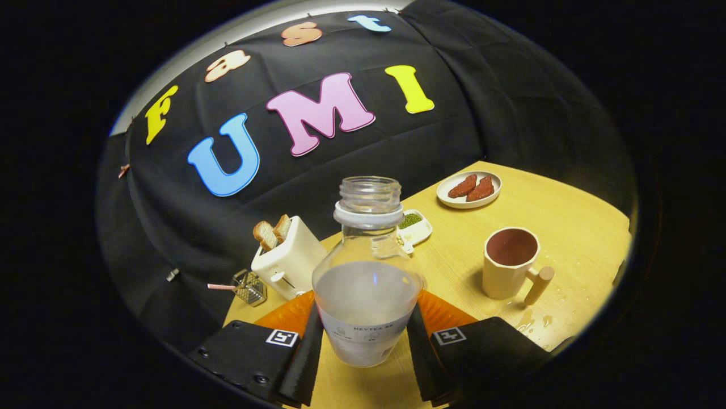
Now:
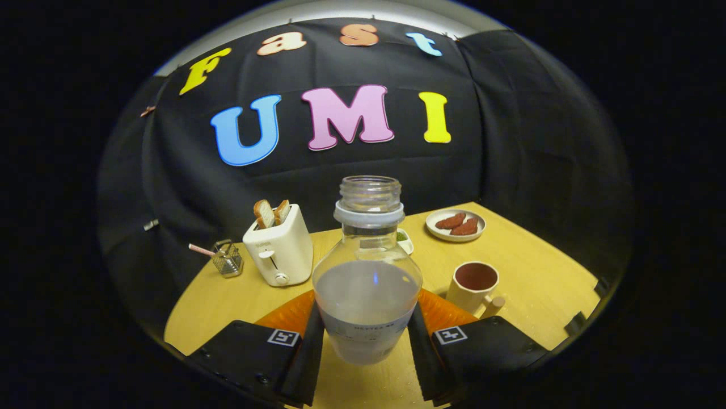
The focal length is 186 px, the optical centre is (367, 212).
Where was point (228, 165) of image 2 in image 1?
[220, 197]
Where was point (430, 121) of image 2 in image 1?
[406, 93]
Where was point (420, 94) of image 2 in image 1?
[385, 70]
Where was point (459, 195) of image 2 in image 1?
[462, 158]
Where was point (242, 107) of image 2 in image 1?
[212, 137]
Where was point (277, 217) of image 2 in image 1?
[278, 236]
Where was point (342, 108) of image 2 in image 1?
[311, 105]
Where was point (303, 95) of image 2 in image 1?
[267, 106]
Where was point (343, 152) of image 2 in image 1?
[329, 148]
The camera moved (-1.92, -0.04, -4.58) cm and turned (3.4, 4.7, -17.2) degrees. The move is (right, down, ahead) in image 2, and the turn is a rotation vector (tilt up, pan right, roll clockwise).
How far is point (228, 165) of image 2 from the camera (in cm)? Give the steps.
Match in image 1: (220, 197)
Lens distortion: too large to triangulate
Estimated depth ≈ 55.6 cm
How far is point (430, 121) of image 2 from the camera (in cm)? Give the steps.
Match in image 1: (406, 93)
Lens distortion: too large to triangulate
Estimated depth ≈ 72.3 cm
